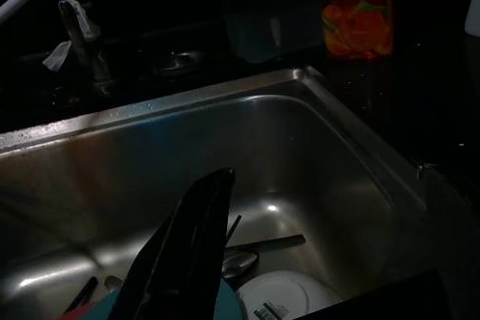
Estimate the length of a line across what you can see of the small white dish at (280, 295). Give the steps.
Real size ≈ 8.2 cm
Opposite edges: (246, 307), (319, 283)
Apparent size = sqrt((319 - 246)^2 + (307 - 283)^2) = 77 px
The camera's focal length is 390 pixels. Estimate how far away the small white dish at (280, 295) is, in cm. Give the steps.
Depth = focal length * real size / apparent size = 390 * 8.2 / 77 = 41.5 cm
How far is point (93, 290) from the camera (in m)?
0.521
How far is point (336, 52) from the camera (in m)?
0.502
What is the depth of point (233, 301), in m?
0.410
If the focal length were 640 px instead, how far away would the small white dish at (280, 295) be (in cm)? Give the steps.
Depth = focal length * real size / apparent size = 640 * 8.2 / 77 = 68.2 cm
